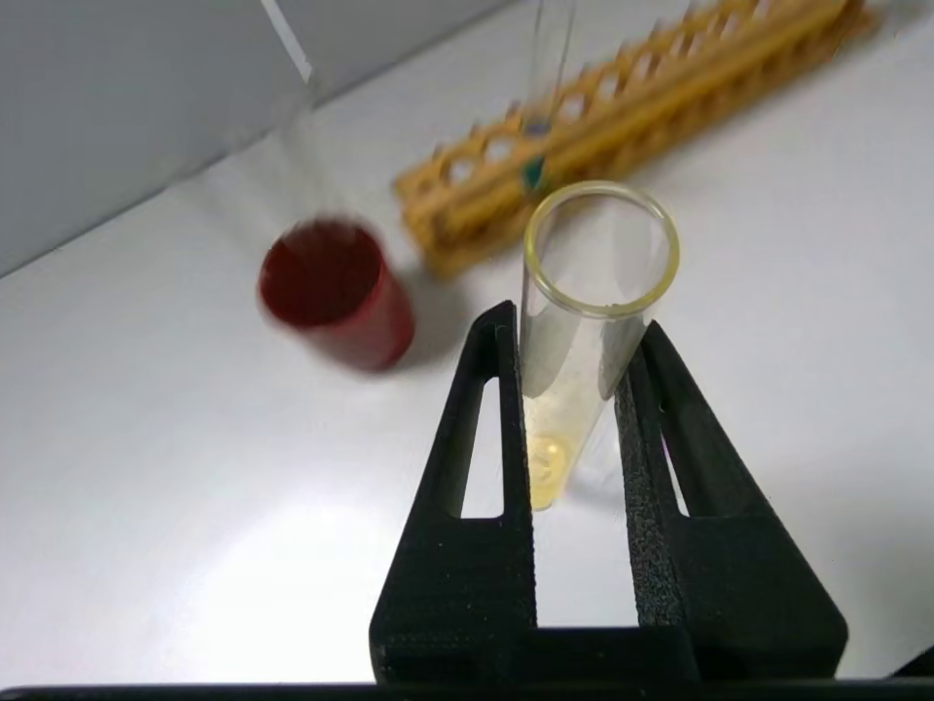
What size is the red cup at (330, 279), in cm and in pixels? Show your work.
True span ≈ 10.6 cm
Opposite edges: (275, 243), (413, 335)
Span in pixels = √((413 - 275)² + (335 - 243)²) = 166 px
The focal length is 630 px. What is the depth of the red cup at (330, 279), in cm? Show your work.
Distance from the camera = focal length · true span / span in pixels = 630 · 10.6 / 166 = 40.2 cm
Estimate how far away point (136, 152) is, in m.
0.498
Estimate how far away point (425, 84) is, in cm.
54.3
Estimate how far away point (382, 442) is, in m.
0.430
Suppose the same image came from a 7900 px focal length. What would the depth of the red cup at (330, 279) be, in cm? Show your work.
Distance from the camera = focal length · true span / span in pixels = 7900 · 10.6 / 166 = 504.5 cm
